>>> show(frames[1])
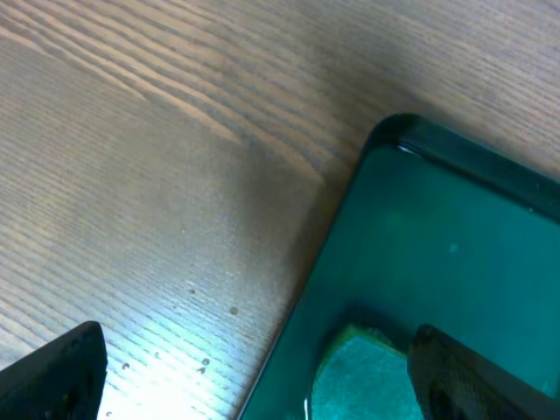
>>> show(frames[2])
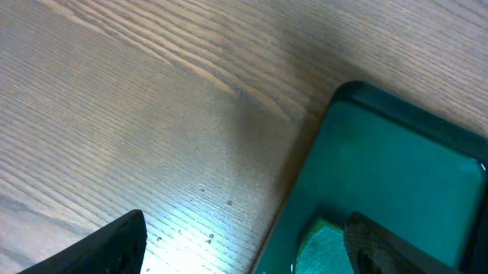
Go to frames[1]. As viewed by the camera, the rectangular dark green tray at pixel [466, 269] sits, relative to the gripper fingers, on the right.
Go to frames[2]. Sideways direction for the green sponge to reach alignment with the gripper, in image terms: left.
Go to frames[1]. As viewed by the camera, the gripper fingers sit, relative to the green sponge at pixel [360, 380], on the left.
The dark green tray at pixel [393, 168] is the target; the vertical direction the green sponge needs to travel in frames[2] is up.
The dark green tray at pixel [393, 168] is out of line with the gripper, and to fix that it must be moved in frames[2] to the left.
